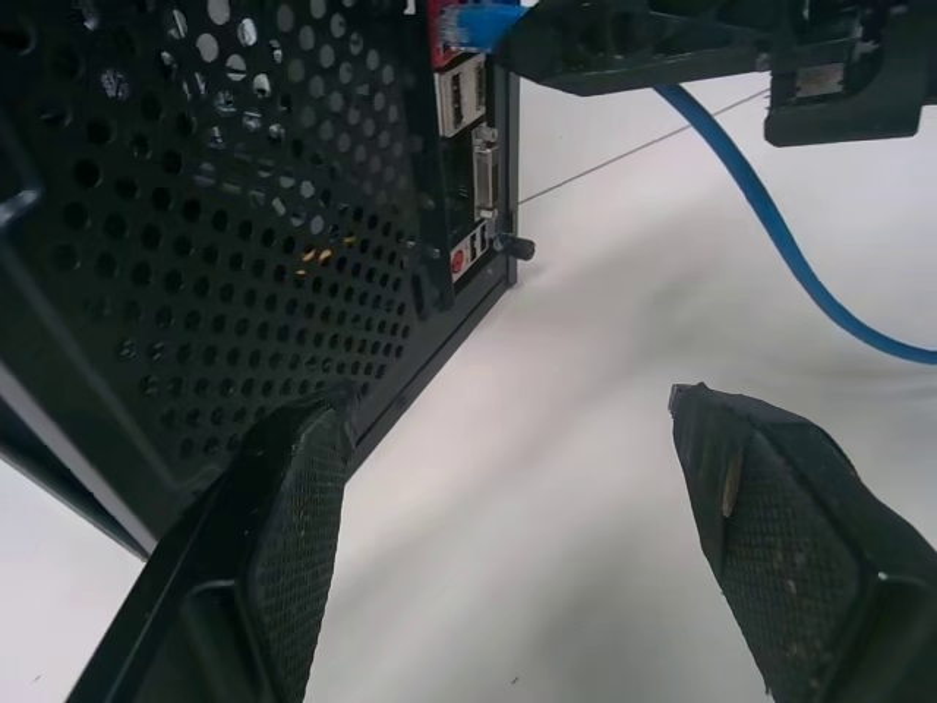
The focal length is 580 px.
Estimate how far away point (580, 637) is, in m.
0.16
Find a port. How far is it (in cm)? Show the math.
Pixel: (460, 98)
Edge pixels: (460, 60), (460, 129)
Span in the image = 129 - 60 = 69 px
Physical span ≈ 2.2 cm
Distance = focal length × physical span / span in the image = 580 × 2.2 / 69 = 18.5 cm
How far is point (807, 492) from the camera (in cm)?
6.4
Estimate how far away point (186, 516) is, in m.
0.07
